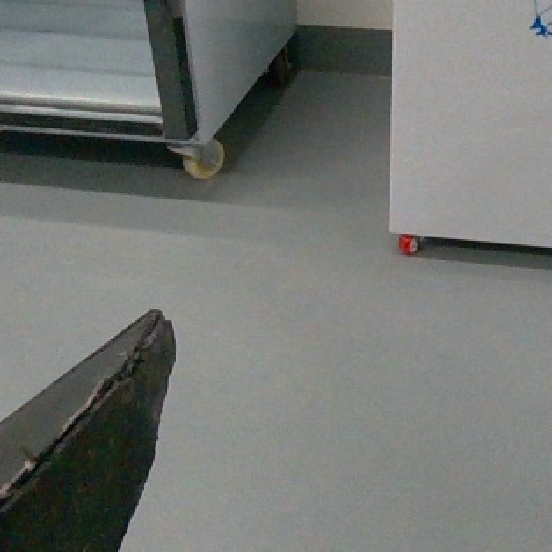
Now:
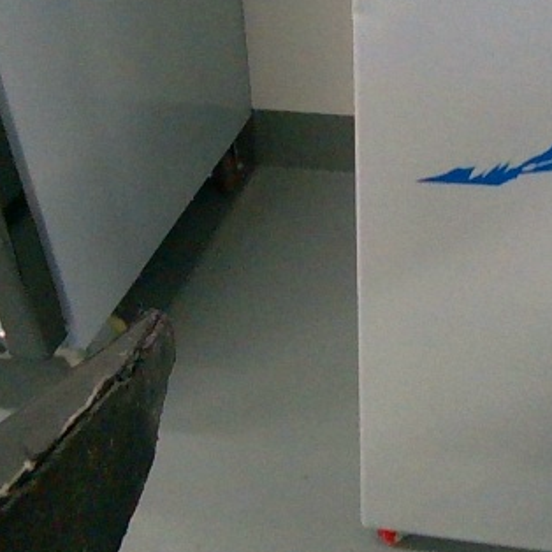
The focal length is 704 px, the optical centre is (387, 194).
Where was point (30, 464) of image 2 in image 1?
on the gripper
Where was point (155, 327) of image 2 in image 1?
on the gripper
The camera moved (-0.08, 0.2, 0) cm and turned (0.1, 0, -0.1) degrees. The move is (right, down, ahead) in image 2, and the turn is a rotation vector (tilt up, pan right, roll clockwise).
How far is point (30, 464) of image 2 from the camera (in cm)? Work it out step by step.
Match in image 1: it moves with the camera, so can't triangulate
Depth ≈ 6.8 cm
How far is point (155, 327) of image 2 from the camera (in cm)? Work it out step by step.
Match in image 1: it moves with the camera, so can't triangulate
Depth ≈ 9.4 cm
